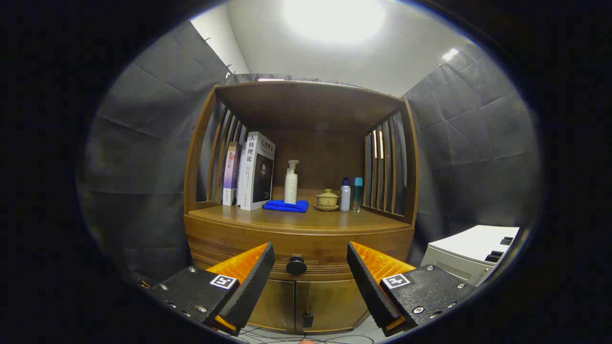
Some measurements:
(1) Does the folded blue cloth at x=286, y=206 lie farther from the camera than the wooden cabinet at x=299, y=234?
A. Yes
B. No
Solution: A
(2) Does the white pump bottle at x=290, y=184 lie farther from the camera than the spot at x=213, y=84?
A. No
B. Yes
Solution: A
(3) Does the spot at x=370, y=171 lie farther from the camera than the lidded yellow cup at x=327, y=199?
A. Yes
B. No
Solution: A
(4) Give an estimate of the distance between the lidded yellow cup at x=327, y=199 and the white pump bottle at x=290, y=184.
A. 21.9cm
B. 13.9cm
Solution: B
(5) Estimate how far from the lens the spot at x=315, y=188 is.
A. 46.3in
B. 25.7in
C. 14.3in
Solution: B
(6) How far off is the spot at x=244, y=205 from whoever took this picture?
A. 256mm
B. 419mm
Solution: B
